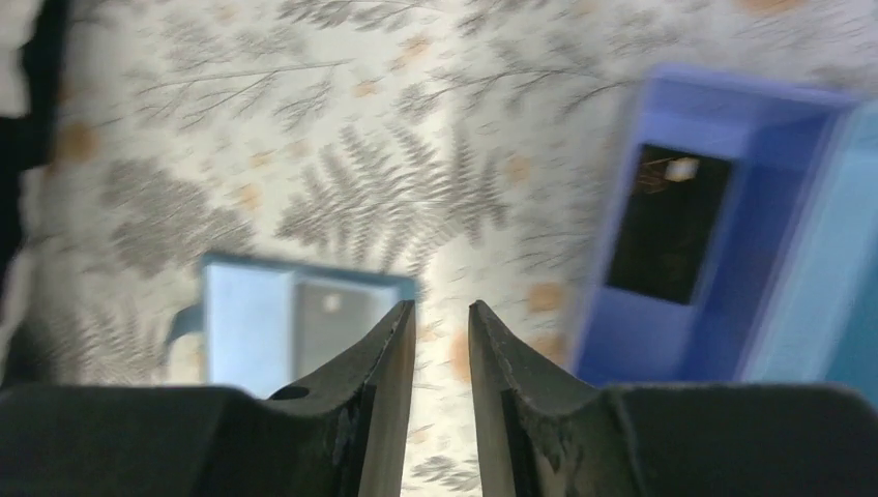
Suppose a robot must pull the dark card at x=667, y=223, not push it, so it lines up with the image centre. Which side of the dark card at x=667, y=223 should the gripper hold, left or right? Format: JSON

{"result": "left"}

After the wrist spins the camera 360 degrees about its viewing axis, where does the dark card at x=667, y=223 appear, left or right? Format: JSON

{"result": "right"}

